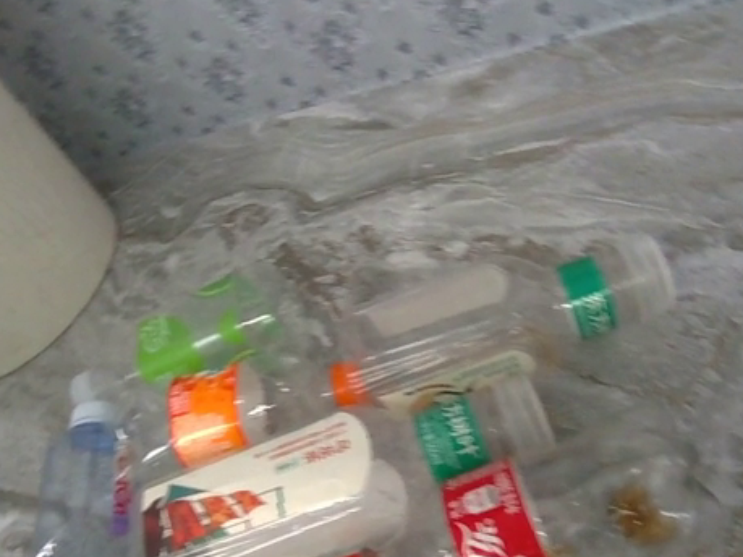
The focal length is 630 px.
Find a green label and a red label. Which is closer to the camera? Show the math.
Green label: at (588, 297), depth ≈ 29.6 cm
Red label: at (505, 541), depth ≈ 23.9 cm
Compare the depths: 23.9 < 29.6
Closer to the camera: red label
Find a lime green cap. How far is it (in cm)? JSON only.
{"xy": [172, 345], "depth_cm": 38.0}
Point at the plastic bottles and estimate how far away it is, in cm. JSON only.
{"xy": [271, 507], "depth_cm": 28.4}
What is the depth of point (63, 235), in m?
0.511
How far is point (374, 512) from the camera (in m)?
0.280
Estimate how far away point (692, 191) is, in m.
0.359
